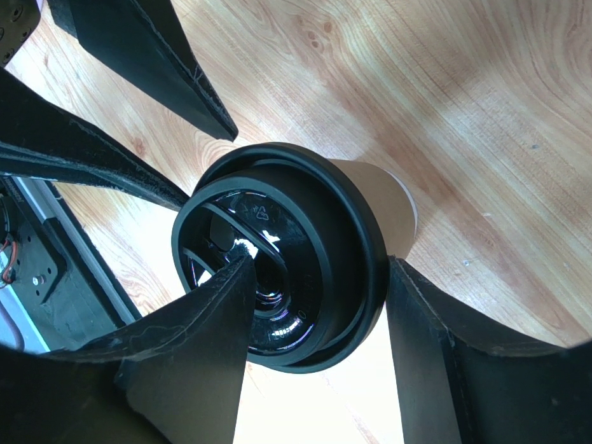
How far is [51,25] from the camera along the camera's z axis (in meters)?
0.349

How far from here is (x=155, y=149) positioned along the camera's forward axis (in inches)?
12.32

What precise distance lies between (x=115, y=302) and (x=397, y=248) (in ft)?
1.028

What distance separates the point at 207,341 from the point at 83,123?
0.072 metres

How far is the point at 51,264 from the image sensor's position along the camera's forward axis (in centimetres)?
40.6

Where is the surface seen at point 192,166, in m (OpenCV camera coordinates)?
(-0.073, -0.040, 0.296)

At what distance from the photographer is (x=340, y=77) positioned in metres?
0.223

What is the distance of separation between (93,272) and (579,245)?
0.389m

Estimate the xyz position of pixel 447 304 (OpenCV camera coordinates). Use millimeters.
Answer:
(36, 20, 97)

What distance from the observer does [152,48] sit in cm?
13.4

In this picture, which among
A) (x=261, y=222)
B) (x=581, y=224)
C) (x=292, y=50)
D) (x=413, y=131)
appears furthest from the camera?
(x=292, y=50)

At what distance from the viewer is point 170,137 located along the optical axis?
30.2 cm

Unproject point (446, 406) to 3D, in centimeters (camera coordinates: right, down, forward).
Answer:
(2.7, 3.3, 7.2)

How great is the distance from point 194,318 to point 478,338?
0.191ft

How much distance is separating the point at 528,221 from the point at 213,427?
0.165 metres

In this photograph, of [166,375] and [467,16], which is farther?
[467,16]

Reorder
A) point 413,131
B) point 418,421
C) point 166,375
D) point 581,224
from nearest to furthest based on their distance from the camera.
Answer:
point 166,375, point 418,421, point 581,224, point 413,131

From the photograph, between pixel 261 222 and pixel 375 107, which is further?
pixel 375 107

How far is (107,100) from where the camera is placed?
13.06 inches

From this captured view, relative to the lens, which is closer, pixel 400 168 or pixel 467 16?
pixel 467 16

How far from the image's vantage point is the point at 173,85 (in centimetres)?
15.0

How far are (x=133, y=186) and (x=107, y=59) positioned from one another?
0.052 metres

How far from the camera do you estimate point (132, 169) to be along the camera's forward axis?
0.132 meters
